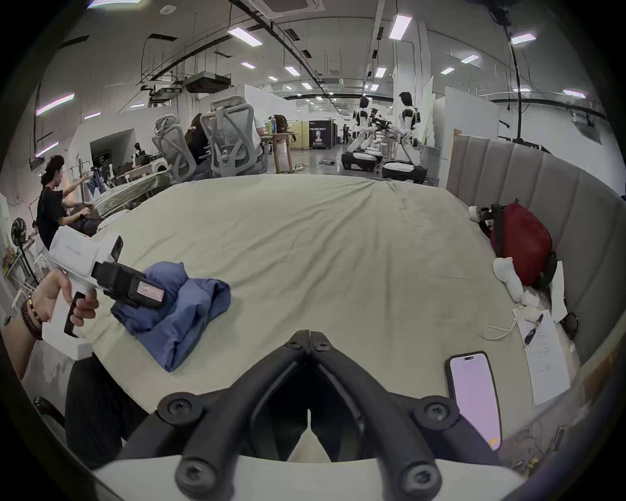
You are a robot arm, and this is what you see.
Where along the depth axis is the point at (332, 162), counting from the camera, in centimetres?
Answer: I'd say 405.0 centimetres.
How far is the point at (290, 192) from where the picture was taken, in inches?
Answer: Roughly 28.6 inches from the viewpoint.
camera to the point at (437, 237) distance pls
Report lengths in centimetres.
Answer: Depth: 43.9 centimetres.
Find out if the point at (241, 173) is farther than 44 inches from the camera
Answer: Yes
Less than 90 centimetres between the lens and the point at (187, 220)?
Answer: Yes
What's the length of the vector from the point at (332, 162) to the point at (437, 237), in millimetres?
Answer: Around 4144 millimetres, point to point.
